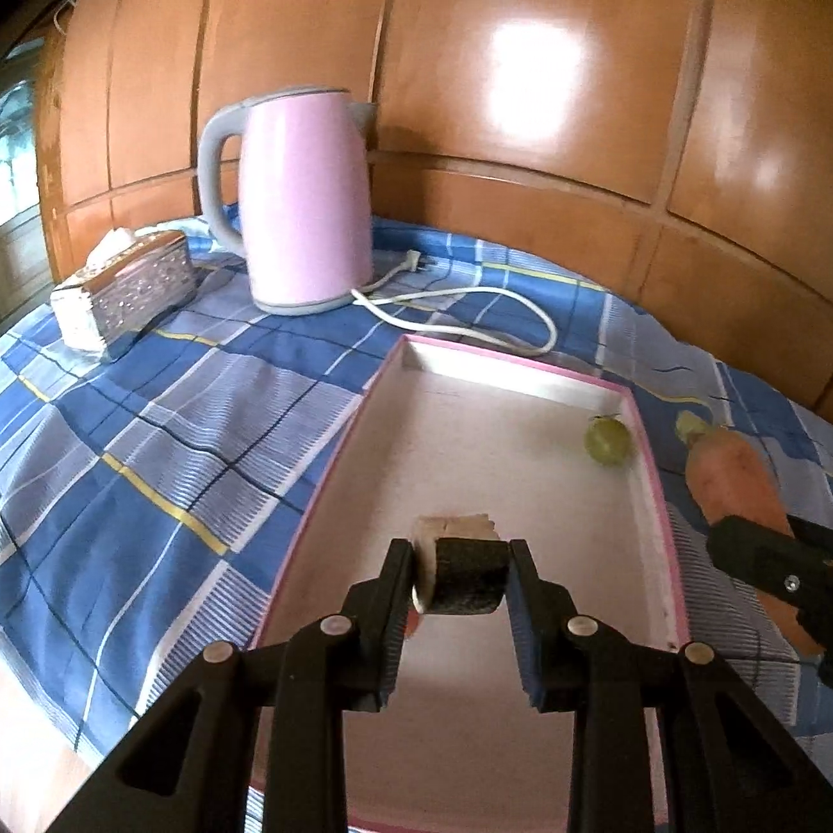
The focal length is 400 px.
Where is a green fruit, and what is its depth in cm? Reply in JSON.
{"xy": [607, 440], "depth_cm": 25.5}
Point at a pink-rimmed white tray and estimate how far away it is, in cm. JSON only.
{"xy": [511, 378], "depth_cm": 30.9}
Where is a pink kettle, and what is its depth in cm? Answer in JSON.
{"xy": [302, 199], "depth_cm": 29.8}
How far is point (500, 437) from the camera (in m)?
0.274
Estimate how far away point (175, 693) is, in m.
0.050
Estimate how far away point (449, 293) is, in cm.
43.9
